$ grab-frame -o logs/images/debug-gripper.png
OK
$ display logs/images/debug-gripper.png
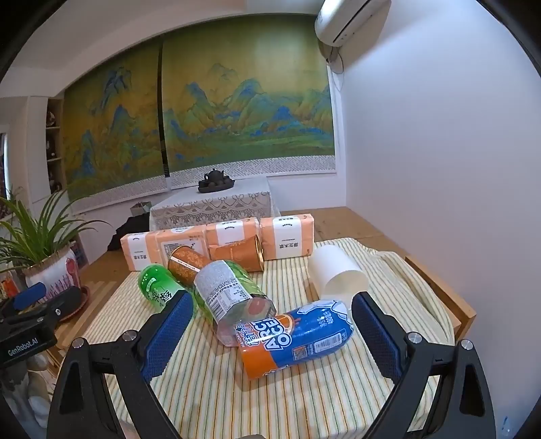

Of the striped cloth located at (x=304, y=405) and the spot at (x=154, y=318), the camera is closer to the spot at (x=154, y=318).
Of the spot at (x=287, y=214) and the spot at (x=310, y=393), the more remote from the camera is the spot at (x=287, y=214).
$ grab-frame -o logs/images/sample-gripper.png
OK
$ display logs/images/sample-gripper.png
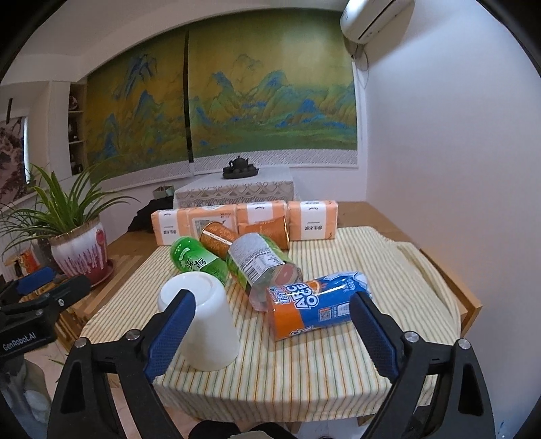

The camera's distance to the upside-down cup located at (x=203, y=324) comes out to 167 mm.
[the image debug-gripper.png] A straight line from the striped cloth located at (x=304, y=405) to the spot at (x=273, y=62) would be 2012 mm long.
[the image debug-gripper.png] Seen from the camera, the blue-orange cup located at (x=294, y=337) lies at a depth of 186 mm.
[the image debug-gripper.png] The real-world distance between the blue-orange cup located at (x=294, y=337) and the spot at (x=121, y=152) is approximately 2138 mm.
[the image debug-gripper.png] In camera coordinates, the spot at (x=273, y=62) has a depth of 1327 mm.
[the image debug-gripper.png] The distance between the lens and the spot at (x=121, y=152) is 1490 mm.
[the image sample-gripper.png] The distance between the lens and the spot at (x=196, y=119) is 1561 mm.
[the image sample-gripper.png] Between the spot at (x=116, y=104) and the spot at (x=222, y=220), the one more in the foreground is the spot at (x=222, y=220).
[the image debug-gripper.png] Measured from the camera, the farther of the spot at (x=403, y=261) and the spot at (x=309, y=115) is the spot at (x=309, y=115).
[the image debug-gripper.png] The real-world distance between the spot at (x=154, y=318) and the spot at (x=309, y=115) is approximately 1830 mm.
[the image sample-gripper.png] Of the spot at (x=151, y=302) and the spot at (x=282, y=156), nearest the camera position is the spot at (x=151, y=302).
